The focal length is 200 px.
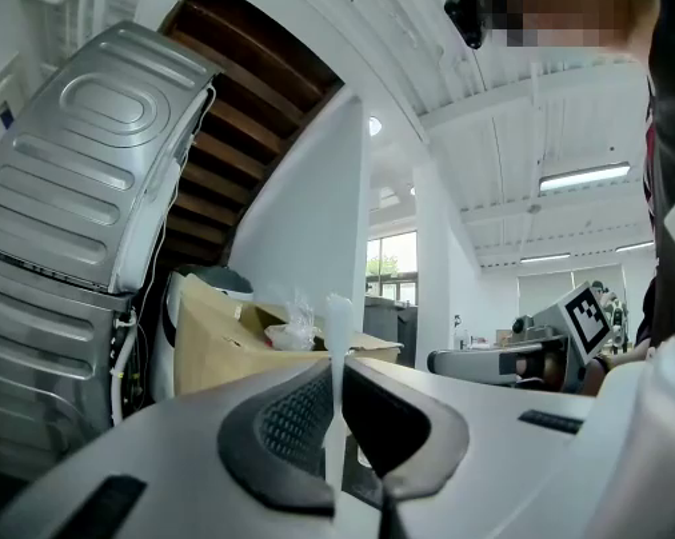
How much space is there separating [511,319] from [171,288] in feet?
20.23

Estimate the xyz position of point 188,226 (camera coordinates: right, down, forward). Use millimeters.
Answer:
(-1438, -414, 1651)

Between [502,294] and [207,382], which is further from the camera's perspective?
[502,294]

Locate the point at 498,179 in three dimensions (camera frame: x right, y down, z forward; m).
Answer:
(2.087, -1.143, 2.083)

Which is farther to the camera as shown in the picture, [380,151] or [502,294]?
[502,294]

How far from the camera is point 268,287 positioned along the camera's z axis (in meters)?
1.38

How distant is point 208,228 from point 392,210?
255.5 centimetres

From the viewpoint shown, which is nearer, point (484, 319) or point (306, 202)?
point (306, 202)

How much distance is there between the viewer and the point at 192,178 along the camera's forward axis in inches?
51.75

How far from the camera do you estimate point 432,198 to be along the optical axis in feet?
5.43

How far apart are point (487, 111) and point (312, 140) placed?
1459mm

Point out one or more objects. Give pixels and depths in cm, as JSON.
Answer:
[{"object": "big cardboard box", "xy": [215, 340], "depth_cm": 31.6}, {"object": "thin pale upright strip", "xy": [336, 326], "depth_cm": 9.7}]

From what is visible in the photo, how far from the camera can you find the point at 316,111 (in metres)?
1.30

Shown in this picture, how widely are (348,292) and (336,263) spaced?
0.567 ft

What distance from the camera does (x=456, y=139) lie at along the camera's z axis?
167.2 centimetres

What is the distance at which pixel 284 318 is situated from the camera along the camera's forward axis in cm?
72.8

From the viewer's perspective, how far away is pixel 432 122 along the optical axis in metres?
1.42

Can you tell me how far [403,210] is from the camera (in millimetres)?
2950
